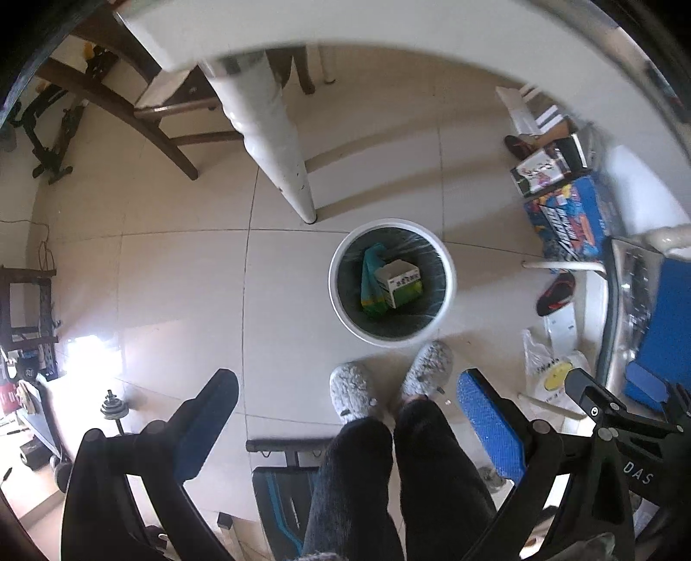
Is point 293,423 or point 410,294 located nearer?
point 410,294

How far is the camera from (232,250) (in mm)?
772

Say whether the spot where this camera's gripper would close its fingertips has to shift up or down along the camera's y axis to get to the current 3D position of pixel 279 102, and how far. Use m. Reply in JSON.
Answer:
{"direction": "up", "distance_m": 0.257}

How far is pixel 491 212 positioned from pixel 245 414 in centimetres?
107.6

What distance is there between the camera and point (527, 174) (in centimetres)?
70.6

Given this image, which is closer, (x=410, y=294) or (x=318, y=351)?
(x=410, y=294)

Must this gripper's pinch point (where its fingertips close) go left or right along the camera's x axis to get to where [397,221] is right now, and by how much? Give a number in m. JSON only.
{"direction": "right", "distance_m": 0.096}

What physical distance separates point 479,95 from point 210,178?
1.11m

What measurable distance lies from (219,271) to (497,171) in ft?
3.36

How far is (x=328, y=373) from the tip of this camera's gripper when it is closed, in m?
0.68

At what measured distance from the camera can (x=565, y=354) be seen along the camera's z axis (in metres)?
0.78

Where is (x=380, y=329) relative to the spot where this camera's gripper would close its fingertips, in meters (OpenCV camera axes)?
(0.069, 0.042, 0.447)

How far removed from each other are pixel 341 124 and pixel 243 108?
2.245 feet

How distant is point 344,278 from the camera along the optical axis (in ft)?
1.94

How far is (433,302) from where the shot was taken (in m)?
0.56

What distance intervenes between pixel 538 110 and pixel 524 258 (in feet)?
2.30

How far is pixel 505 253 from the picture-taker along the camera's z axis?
788 millimetres

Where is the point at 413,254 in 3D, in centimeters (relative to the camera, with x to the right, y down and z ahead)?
(15.1, -9.1, 60.3)

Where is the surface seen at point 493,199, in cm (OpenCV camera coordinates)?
(50.3, -32.9, 78.6)

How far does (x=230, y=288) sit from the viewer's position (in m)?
0.77

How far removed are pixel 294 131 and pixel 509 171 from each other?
2.781 ft

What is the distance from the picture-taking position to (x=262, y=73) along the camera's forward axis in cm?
18.0

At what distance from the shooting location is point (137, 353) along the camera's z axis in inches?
30.30

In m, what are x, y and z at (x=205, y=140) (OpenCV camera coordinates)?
(-0.382, -0.410, 0.545)
